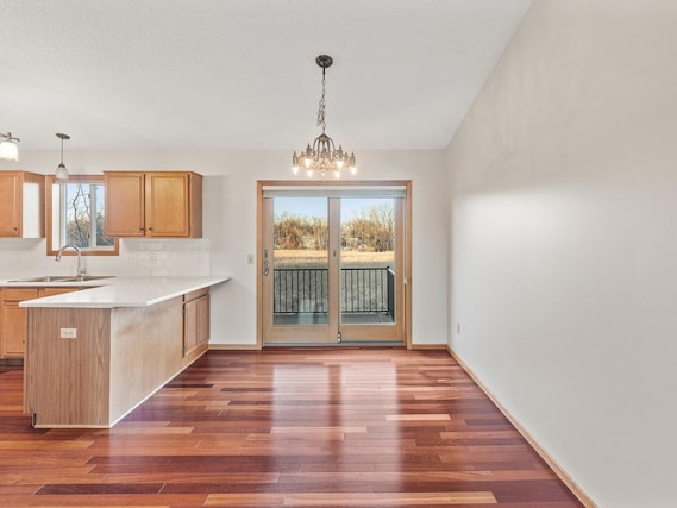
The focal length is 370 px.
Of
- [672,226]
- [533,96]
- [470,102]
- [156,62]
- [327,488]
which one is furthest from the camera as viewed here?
[470,102]

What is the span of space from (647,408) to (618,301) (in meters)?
0.43

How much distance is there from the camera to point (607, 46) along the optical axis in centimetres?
167

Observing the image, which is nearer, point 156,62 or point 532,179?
point 532,179

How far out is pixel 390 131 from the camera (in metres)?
4.18

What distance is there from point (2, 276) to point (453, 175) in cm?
551

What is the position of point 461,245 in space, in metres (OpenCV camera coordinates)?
(1.31, -0.09, 3.97)

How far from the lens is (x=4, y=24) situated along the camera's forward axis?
8.47ft

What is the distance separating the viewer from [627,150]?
5.09ft

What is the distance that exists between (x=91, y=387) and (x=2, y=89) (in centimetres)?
293

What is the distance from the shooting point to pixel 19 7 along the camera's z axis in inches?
96.6

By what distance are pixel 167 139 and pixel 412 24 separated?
310 centimetres

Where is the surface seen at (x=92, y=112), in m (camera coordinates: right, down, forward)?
(-2.52, -1.45, 3.75)

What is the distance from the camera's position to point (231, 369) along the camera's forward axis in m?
3.88

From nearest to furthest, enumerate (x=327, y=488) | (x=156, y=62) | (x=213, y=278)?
(x=327, y=488) → (x=156, y=62) → (x=213, y=278)

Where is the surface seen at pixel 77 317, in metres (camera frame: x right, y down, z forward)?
(-1.85, 0.45, 2.61)

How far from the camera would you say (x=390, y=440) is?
2.42 m

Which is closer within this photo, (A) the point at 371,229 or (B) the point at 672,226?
(B) the point at 672,226

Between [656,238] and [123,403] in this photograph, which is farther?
[123,403]

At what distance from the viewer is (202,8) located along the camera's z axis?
246 cm

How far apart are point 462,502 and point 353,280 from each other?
3189 mm

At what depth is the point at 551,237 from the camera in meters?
2.14

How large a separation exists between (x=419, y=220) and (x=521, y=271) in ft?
7.19
